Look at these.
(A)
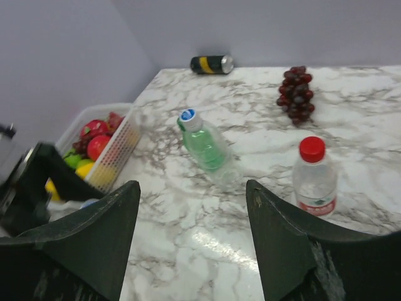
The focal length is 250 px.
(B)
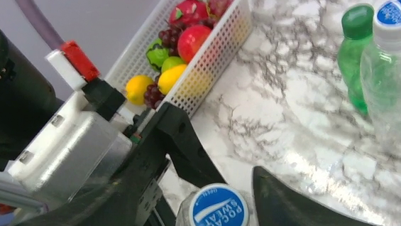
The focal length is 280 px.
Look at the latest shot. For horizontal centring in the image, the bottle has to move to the left.
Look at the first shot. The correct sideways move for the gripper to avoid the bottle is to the left.
